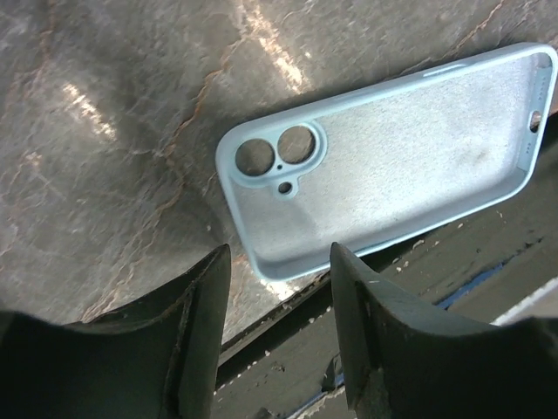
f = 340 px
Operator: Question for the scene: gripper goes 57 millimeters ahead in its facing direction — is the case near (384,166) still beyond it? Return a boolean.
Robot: False
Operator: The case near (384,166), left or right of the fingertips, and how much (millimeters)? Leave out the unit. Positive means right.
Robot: +48
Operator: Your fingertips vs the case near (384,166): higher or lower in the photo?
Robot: Lower
